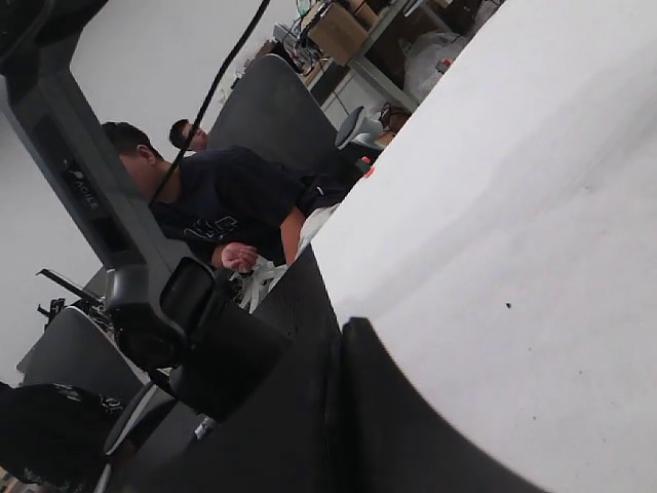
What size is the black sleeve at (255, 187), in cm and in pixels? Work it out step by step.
Actual size ~ 23.0 cm
Opposite edges: (216, 167), (291, 207)
Size in the image = sqrt((291 - 216)**2 + (207 - 167)**2) = 85 px
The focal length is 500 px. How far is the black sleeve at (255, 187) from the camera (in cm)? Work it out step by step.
Distance = focal length * actual size / size in the image = 500 * 23.0 / 85 = 135.3 cm
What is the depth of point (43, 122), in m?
0.323
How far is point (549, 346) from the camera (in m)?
0.249
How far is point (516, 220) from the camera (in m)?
0.334
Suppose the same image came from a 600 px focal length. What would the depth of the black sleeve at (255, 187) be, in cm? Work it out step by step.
Distance = focal length * actual size / size in the image = 600 * 23.0 / 85 = 162.4 cm
